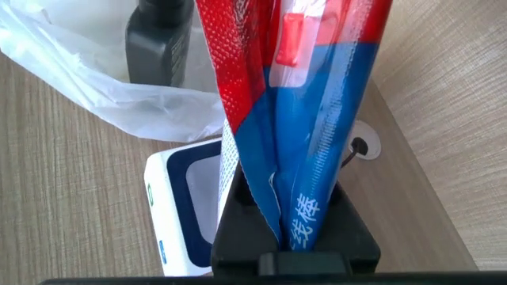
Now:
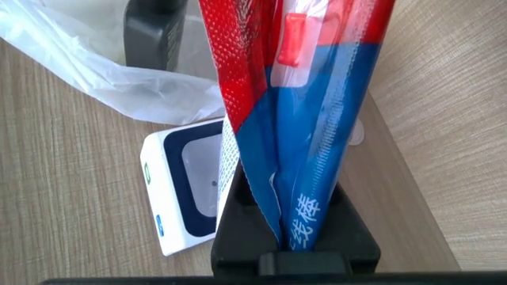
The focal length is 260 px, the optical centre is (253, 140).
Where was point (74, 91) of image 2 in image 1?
[78, 108]
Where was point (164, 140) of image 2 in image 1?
[167, 160]
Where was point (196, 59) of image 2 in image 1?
[204, 72]
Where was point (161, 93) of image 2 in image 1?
[166, 109]
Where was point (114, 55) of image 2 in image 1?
[118, 71]
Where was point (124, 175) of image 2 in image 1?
[127, 195]
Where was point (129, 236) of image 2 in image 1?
[131, 261]
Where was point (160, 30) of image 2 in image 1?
[163, 45]
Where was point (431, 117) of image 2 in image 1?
[454, 129]
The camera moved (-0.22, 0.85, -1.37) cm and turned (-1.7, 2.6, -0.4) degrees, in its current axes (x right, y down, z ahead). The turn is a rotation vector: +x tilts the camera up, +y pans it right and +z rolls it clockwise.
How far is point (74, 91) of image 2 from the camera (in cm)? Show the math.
Same point in image 1: (78, 108)
Lens distortion: small
Corrected for the turn = (78, 108) rotated by (1.7, -2.6, 0.4) degrees = (60, 98)
Parallax in x = 60 − 74 = -14 px
Pixels from centre = 60 − 253 = -193 px
Depth = (focal length × move right − pixels from centre × move ahead) / parallax = (260 × (-0.22) − (-193) × (-1.37)) / (-14) = (-57.2 − 264.41) / (-14) = -321.61 / (-14) = 23.0 cm
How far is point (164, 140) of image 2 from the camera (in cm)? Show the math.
Same point in image 1: (167, 160)
Lens distortion: small
Corrected for the turn = (167, 160) rotated by (1.7, -2.6, 0.4) degrees = (154, 152)
Parallax in y = 152 − 140 = 12 px
Pixels from centre = 152 − 140 = 12 px
Depth = (focal length × move down − pixels from centre × move ahead) / parallax = (260 × 0.85 − 12 × (-1.37)) / 12 = (221 − (-16.44)) / 12 = 237.44 / 12 = 19.8 cm
